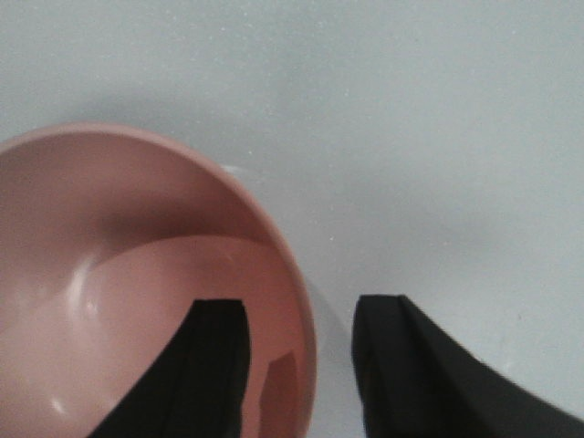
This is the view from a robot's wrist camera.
**camera to the point at (489, 262) distance pls**
17.4 cm

**What distance separates the point at (208, 84) from the point at (500, 259)?**
13.6 cm

**How far is the point at (274, 203) from where the picture was taken?**
18.5 cm

